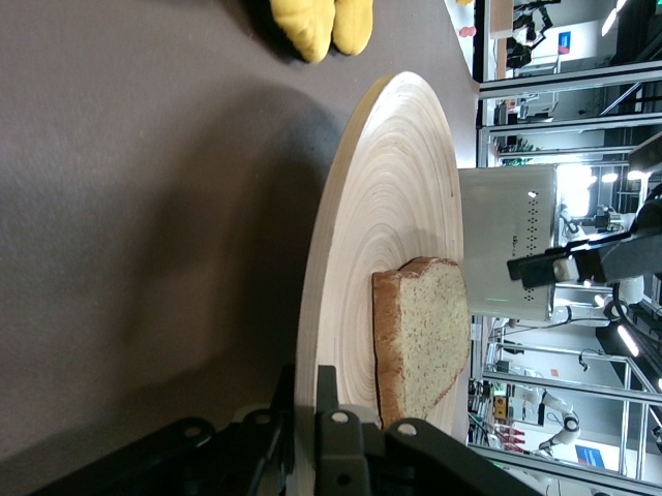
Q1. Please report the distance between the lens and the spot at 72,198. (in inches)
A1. 4.5 inches.

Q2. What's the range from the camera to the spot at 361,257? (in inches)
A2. 9.5 inches.

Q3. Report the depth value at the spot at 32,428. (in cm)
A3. 10.6 centimeters.

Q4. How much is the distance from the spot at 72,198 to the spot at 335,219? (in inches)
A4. 3.2 inches.

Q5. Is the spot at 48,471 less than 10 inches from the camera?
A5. Yes.

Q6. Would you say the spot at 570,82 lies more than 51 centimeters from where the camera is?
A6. Yes.

